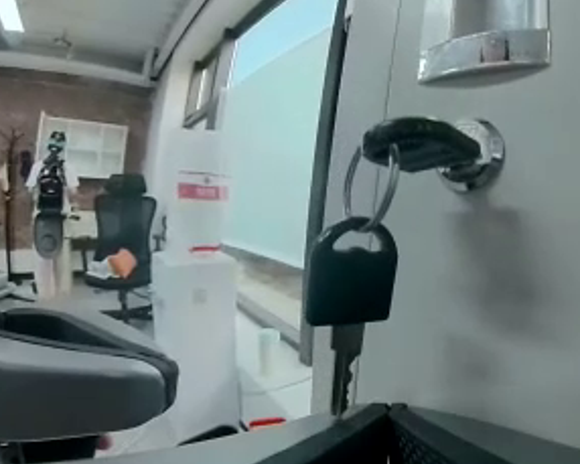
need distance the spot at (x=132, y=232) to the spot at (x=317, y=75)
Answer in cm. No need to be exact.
199 cm

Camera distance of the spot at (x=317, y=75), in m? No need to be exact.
1.44 m

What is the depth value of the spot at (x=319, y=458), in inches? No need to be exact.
3 in

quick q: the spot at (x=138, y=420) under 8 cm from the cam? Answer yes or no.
No

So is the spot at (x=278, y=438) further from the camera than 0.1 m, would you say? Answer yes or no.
No

